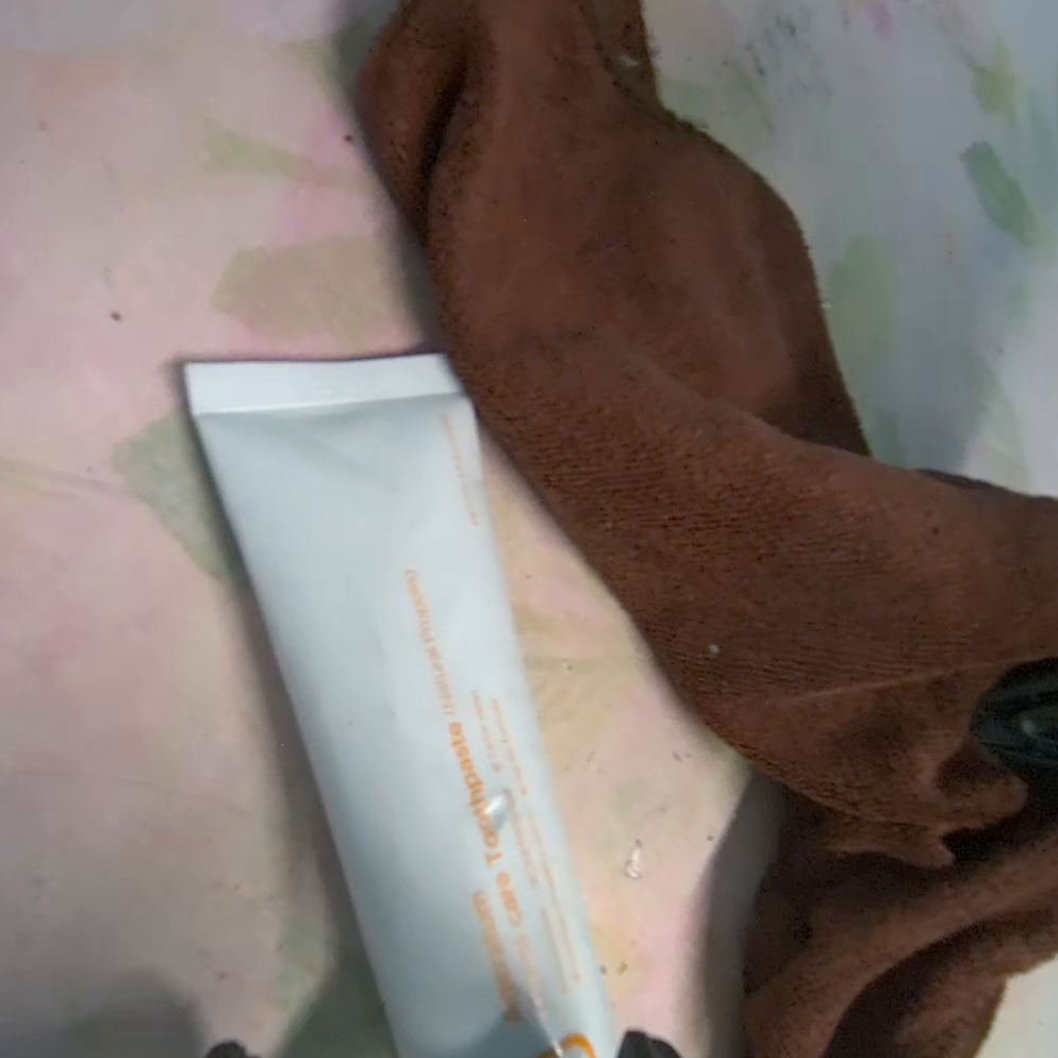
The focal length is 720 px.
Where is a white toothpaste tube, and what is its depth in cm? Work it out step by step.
Position in the image: (342, 449)
Edges: (330, 822), (545, 754)
Size in the image = √((545 − 330)² + (822 − 754)²) = 225 px
True size ≈ 3.5 cm
Distance from the camera = focal length × true size ÷ size in the image = 720 × 3.5 ÷ 225 = 11.2 cm
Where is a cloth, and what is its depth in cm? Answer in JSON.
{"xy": [838, 591], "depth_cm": 12.7}
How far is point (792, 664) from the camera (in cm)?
13.5
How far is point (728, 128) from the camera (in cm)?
17.9
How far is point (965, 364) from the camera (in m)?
0.228
